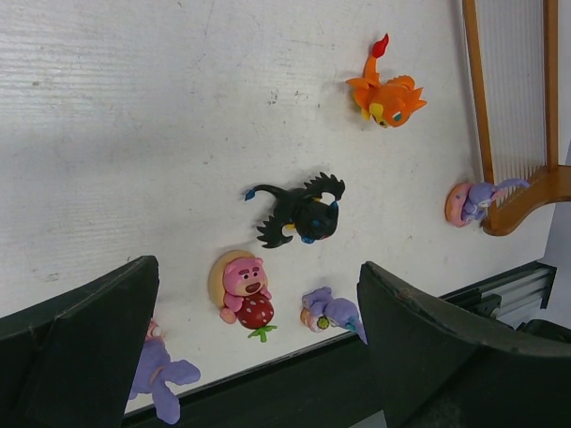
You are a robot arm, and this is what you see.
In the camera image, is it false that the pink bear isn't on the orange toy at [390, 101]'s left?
Yes
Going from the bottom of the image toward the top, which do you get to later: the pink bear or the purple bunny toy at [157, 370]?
The pink bear
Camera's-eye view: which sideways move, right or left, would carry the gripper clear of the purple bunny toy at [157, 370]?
Right
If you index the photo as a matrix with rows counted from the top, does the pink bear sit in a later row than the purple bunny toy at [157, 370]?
No
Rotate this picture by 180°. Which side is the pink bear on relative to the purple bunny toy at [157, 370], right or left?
Left
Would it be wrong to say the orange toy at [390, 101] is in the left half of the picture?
Yes
